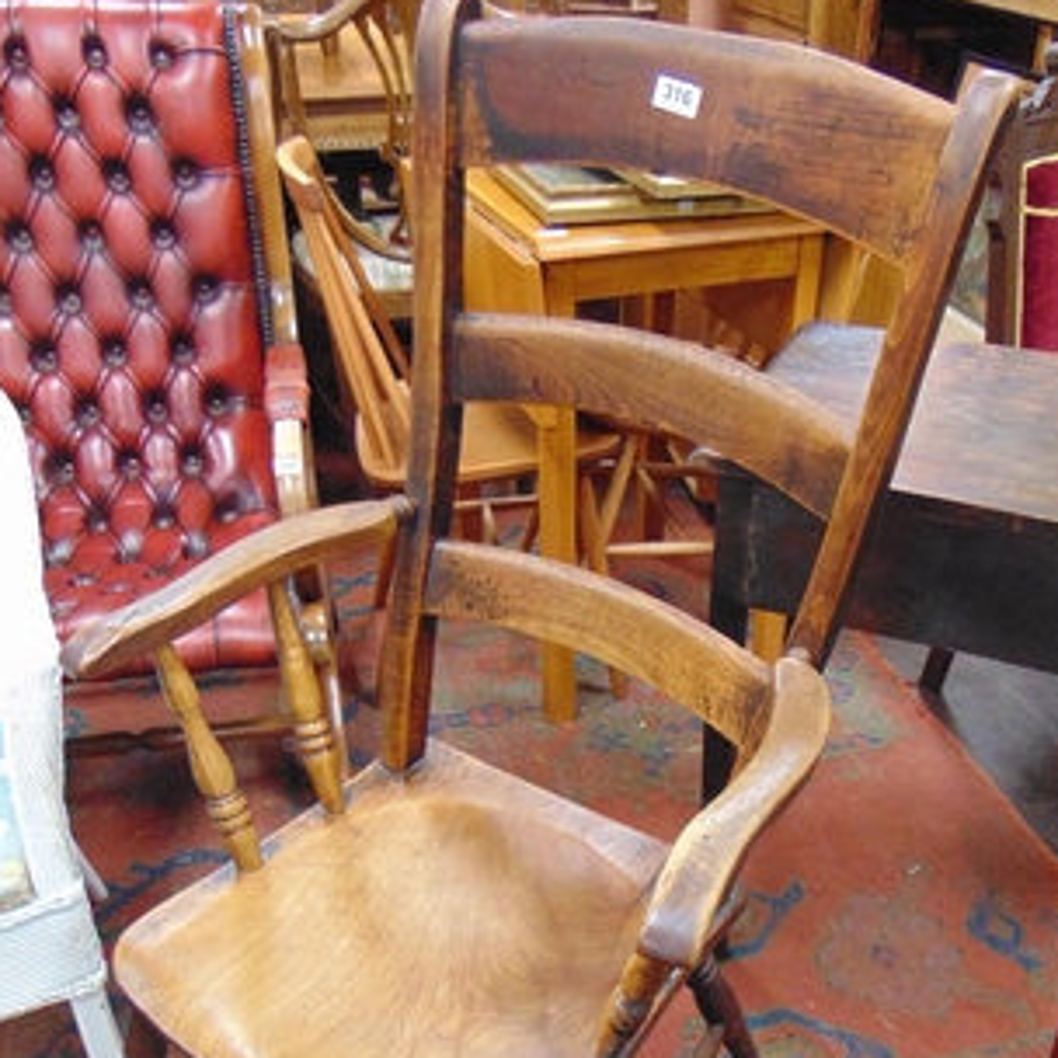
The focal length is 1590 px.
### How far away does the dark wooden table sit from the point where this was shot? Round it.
roughly 1.5 m

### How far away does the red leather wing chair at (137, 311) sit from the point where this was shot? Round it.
roughly 1.9 m

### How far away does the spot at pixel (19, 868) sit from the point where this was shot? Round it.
roughly 1.4 m

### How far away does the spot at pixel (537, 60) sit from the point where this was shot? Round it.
roughly 1.2 m

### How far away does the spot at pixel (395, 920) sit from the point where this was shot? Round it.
roughly 1.3 m

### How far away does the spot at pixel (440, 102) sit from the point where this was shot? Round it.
roughly 1.2 m

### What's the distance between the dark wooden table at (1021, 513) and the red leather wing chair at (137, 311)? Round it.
roughly 1.1 m

